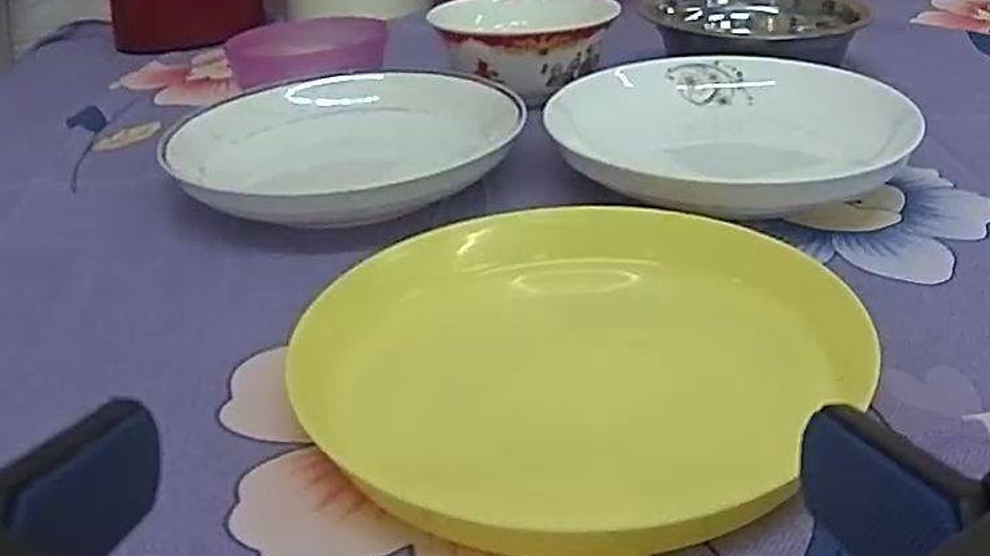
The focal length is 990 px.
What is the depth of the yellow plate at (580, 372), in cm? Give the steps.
Real size ~ 17.7 cm
Opposite edges: (285, 384), (876, 384)
Size in pixels = 876 - 285 = 591 px
Depth = focal length * real size / size in pixels = 990 * 17.7 / 591 = 29.6 cm
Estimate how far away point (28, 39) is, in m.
0.953
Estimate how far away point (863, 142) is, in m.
0.461
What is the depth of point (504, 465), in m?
0.274
